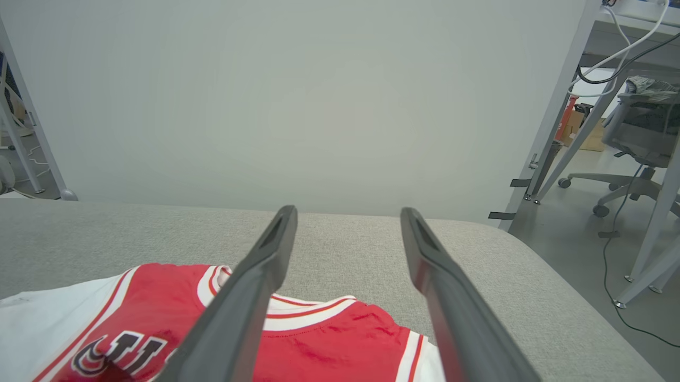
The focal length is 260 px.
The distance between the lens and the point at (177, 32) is 0.469m.
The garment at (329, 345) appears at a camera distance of 0.212m.
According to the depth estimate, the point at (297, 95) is 0.503m from the camera.
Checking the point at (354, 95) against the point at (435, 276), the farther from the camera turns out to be the point at (354, 95).
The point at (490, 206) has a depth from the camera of 0.576m.
